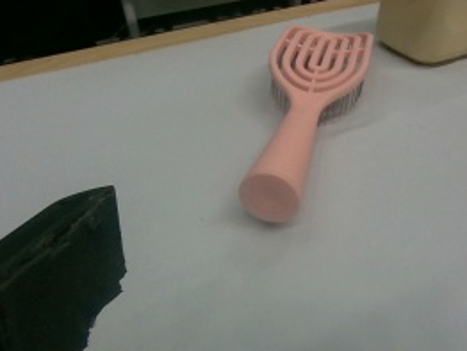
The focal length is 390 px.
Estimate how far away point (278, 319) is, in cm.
16.7
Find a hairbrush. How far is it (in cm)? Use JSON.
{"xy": [319, 59], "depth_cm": 29.2}
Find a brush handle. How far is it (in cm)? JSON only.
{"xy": [271, 184], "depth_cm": 18.5}
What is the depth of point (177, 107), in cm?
30.3
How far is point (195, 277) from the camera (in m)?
0.185
